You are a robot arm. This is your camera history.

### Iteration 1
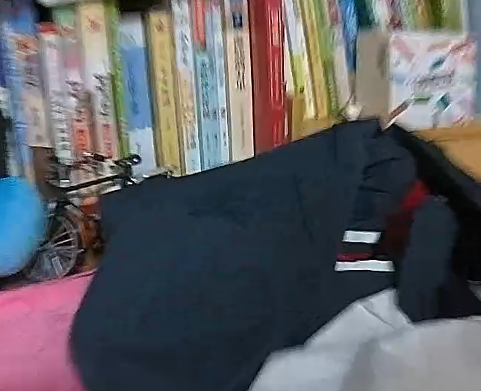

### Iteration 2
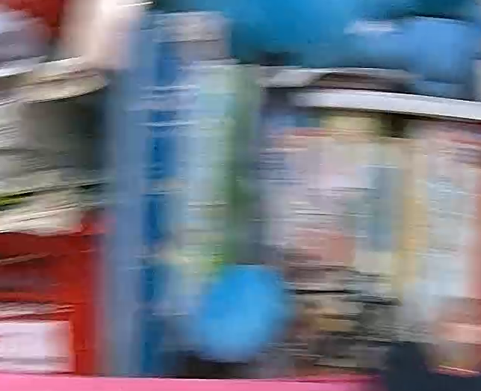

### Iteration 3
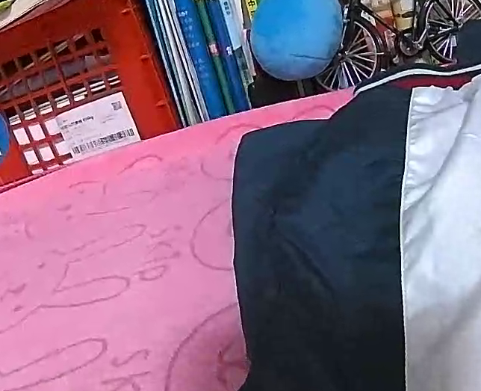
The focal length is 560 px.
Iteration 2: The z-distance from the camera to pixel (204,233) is 42.9 cm.
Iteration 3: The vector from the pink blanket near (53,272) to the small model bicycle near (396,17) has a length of 32.3 cm.
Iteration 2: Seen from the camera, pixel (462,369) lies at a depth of 45.6 cm.
